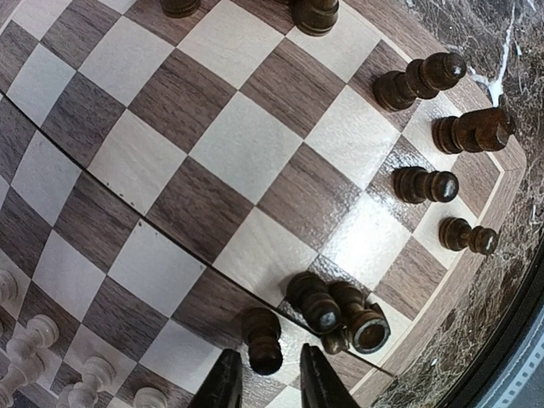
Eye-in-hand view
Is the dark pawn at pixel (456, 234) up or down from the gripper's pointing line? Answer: up
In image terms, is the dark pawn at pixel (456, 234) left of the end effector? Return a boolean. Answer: false
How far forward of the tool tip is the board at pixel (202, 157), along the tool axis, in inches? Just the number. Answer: 1.5
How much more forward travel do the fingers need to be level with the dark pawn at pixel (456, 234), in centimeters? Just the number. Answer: 3.0
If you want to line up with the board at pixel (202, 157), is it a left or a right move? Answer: left
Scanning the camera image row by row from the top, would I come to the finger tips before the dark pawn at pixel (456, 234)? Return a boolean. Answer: false
